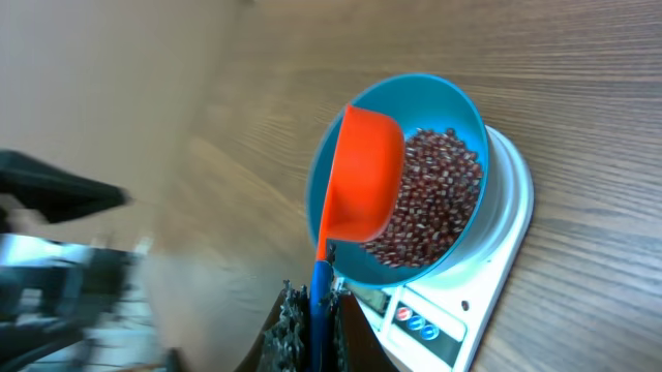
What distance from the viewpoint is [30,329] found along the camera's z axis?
0.578ft

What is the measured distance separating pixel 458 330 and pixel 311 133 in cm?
34.4

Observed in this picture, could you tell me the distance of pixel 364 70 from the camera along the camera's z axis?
1.539ft

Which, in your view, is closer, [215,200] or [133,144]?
[215,200]

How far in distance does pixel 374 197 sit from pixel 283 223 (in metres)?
0.382

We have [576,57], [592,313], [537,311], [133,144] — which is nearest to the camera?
[592,313]

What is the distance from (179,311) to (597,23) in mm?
766

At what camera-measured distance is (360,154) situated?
134 millimetres

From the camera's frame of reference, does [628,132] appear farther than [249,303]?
No

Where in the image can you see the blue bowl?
(467, 109)

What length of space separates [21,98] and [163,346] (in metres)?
0.610

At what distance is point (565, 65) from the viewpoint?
28.2 cm

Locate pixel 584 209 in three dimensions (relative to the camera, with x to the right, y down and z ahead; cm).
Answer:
(18.8, 1.8, 24.4)

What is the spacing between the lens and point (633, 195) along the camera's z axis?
0.744 ft

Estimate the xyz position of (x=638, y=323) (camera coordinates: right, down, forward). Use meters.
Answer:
(0.194, 0.087, 0.208)

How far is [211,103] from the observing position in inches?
34.86

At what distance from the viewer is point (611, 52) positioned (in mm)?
260

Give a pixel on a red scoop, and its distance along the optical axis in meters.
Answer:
(361, 177), 0.133 meters

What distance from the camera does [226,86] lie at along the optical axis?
846mm

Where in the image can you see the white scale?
[513,223]
